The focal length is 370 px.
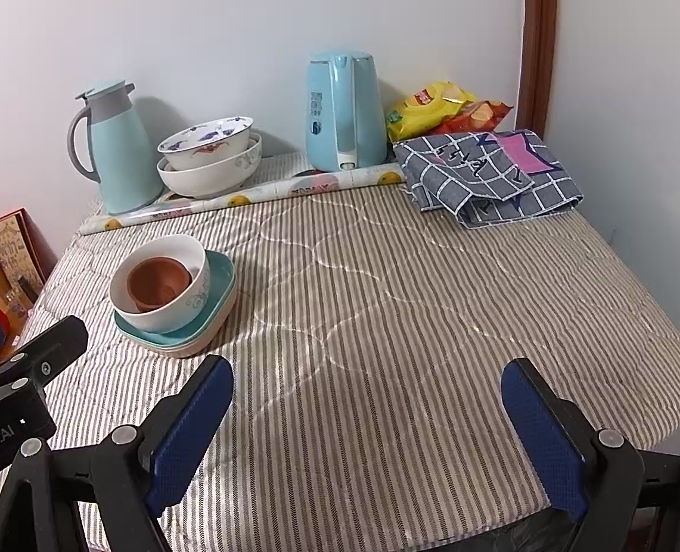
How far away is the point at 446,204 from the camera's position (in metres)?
0.465

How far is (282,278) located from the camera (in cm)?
44.4

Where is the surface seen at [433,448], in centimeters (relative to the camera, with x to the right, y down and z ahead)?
(7.6, 14.5, 27.6)

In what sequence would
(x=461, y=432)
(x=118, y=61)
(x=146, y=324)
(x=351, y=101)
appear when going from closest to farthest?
1. (x=461, y=432)
2. (x=146, y=324)
3. (x=351, y=101)
4. (x=118, y=61)

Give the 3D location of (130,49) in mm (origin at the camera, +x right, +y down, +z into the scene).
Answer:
(-421, -432, 528)

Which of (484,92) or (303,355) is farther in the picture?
(484,92)

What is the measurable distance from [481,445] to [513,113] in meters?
0.746

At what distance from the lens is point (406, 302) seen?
398 millimetres

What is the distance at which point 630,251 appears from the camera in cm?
50.3

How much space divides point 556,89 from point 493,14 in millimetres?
210

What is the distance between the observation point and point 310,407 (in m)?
0.316

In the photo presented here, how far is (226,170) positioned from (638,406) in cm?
63.0

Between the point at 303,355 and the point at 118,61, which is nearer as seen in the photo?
the point at 303,355

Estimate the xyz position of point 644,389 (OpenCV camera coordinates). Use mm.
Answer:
(311, 123, 270)

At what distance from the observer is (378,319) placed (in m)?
0.384

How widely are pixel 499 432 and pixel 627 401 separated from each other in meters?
0.146

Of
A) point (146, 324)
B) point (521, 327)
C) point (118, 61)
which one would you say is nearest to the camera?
point (146, 324)

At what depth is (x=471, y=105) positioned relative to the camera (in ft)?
1.895

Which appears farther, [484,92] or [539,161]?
[484,92]

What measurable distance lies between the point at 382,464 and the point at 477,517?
0.091 meters

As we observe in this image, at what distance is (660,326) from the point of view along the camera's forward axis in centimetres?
32.0

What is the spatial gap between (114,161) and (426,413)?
0.623 meters

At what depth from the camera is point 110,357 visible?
37.0 centimetres
